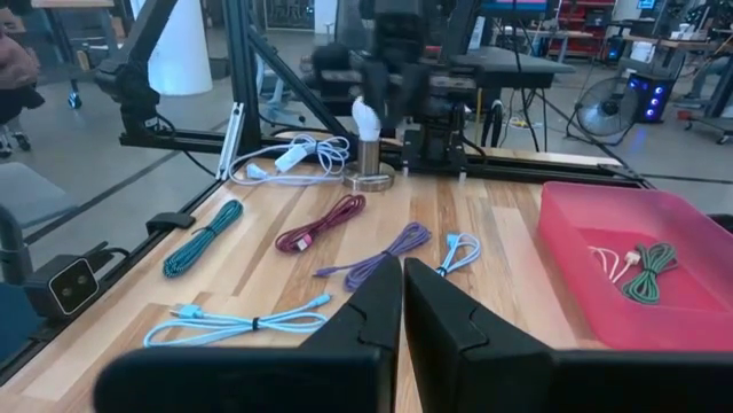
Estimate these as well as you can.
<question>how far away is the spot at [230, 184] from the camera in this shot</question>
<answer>63.8 centimeters.</answer>
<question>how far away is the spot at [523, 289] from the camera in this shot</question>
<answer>43.5 centimeters.</answer>
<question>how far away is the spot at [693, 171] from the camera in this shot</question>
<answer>308.3 centimeters.</answer>
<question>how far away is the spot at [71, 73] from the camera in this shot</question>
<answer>356.7 centimeters.</answer>
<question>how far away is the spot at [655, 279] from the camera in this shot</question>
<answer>45.9 centimeters.</answer>
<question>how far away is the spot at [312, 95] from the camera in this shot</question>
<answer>67.6 centimeters.</answer>
